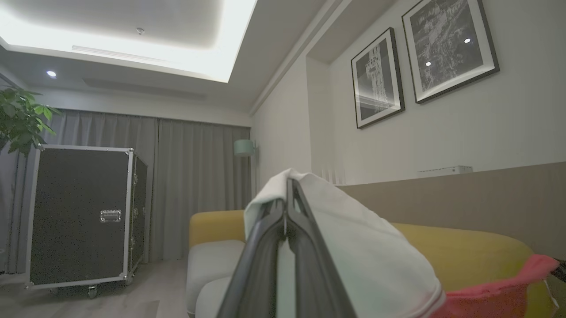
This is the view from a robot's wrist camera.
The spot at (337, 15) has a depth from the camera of 1.59 metres.
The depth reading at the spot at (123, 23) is 2.04 metres.
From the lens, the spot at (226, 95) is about 3.16 metres away.
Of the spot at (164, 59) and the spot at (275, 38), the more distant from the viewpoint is the spot at (164, 59).
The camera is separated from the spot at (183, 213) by 3.06 metres.
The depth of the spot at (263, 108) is 3.08 metres.
